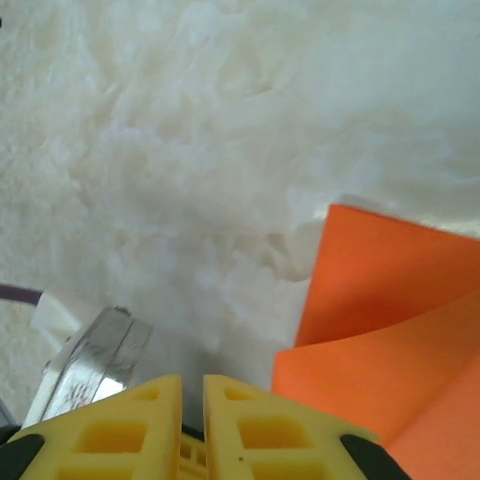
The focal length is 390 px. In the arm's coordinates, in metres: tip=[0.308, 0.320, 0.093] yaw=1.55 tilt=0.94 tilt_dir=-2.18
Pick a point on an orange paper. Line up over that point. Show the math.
Orange paper: at (407, 309)
Spot straight below the gripper: (357, 338)
Gap right in the picture ≈ 0.018 m
Gap up in the picture ≈ 0.013 m
Picture right, in the arm's axes = (cos(yaw), sin(yaw)) = (cos(1.55), sin(1.55)) = (0.021, 1.000)
Picture up, in the arm's axes = (-sin(yaw), cos(yaw)) = (-1.000, 0.021)
Move = gap right × picture right + gap up × picture up = 0.018 × (0.021, 1.000) + 0.013 × (-1.000, 0.021) = (-0.013, 0.018) m
Goal = tip + move = (0.308, 0.320) + (-0.013, 0.018) = (0.295, 0.338) m
Length of the move = √((-0.013)² + 0.018²) = 0.022 m
Already lined up (within 0.02 m)? 0.022 ≥ 0.02, so no
